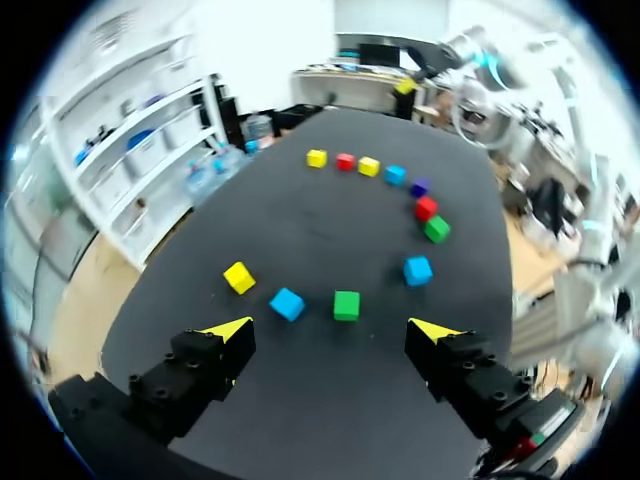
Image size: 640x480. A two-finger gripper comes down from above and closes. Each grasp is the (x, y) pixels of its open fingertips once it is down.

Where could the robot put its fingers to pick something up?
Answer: [[415, 224], [453, 243]]

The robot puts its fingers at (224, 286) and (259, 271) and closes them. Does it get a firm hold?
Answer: Yes

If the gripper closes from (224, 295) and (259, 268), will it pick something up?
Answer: Yes

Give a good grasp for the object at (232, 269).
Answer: [[228, 301], [254, 262]]

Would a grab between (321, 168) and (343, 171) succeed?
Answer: No

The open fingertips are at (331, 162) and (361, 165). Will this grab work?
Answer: Yes

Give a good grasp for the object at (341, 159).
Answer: [[334, 163], [355, 167]]

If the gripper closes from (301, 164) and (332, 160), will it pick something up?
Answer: Yes

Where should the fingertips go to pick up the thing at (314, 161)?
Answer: [[307, 161], [327, 162]]

